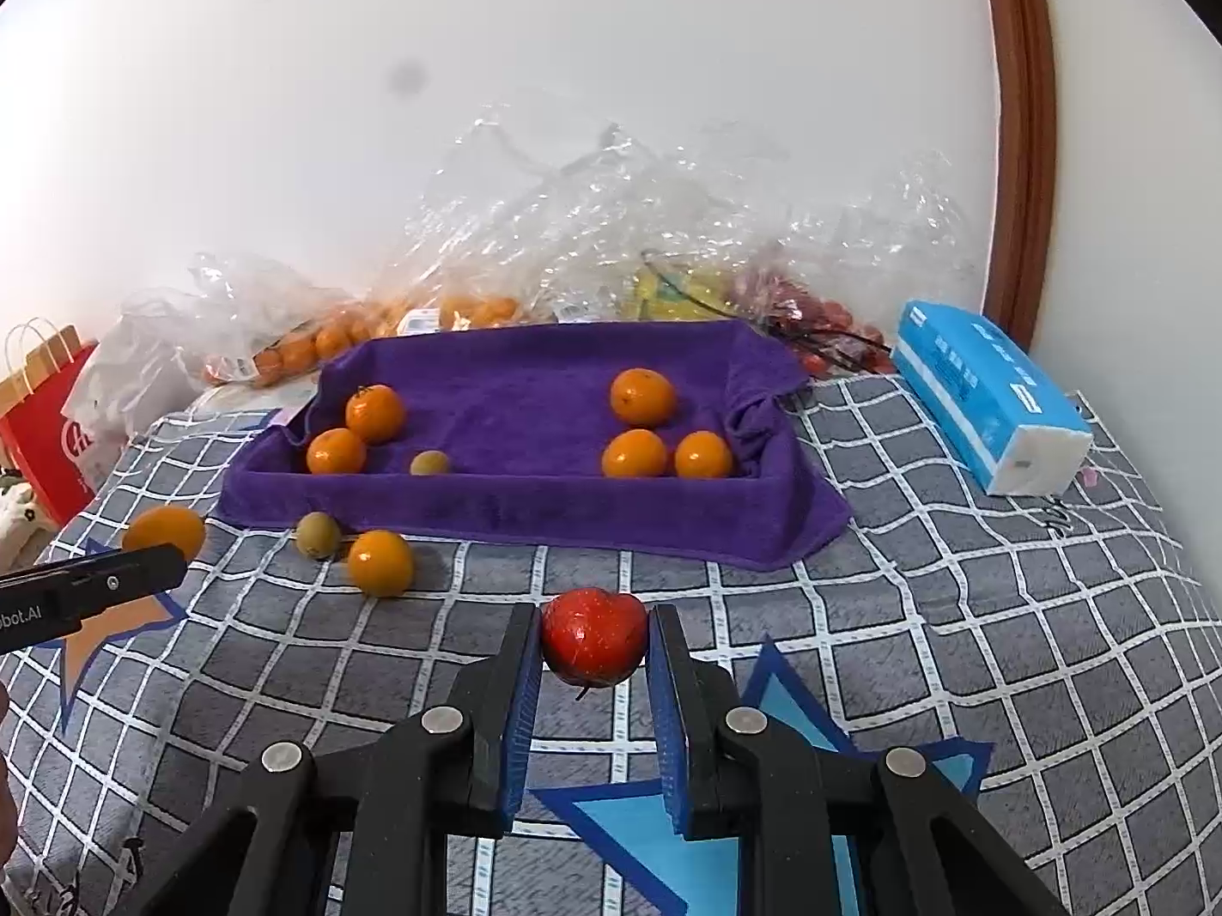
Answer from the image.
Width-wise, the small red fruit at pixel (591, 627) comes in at 2.2 cm.
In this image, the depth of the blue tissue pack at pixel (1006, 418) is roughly 23.4 cm.
